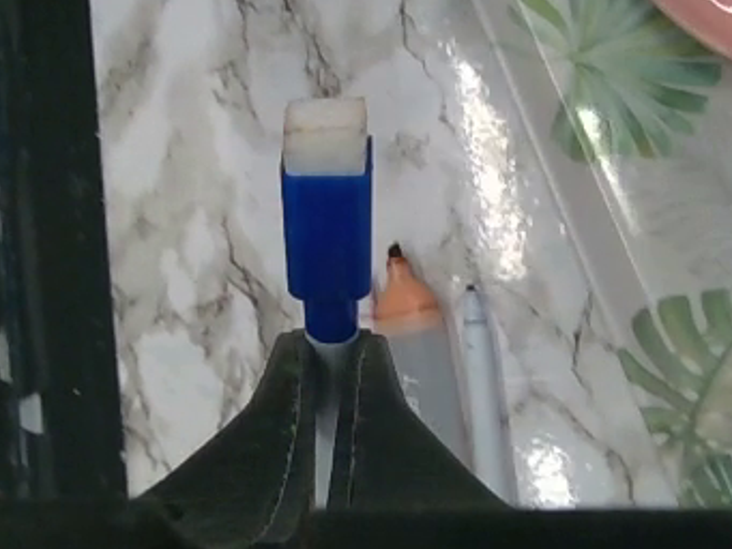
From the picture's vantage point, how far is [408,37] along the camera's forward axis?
298 mm

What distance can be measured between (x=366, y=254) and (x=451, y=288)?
16.0cm

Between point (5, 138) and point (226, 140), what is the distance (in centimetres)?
12.5

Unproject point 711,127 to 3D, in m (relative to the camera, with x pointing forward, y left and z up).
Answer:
(0.244, -0.101, 0.043)

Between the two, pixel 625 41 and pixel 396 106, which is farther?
pixel 396 106

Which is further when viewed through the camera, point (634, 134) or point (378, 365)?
point (634, 134)

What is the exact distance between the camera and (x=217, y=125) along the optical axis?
334 millimetres

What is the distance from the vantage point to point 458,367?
11.04 inches

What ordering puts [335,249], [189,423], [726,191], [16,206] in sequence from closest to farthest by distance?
[335,249], [726,191], [189,423], [16,206]

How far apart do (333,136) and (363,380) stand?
0.114 ft

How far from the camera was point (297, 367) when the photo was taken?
0.415 ft

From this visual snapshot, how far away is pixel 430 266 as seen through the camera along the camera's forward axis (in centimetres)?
29.0

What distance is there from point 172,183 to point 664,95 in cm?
19.3

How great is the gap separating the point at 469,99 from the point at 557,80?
3.2cm

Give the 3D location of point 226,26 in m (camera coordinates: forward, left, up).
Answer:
(0.335, 0.056, 0.100)

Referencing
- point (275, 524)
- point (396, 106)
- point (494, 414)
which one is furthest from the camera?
point (396, 106)

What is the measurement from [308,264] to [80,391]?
0.26m

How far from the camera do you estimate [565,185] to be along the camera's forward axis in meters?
0.27

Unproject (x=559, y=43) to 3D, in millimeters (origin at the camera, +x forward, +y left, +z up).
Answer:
(268, -62, 74)

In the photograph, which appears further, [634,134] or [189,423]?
[189,423]

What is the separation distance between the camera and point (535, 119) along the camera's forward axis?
267mm

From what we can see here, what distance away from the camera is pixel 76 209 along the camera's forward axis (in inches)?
14.42

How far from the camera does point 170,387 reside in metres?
0.34
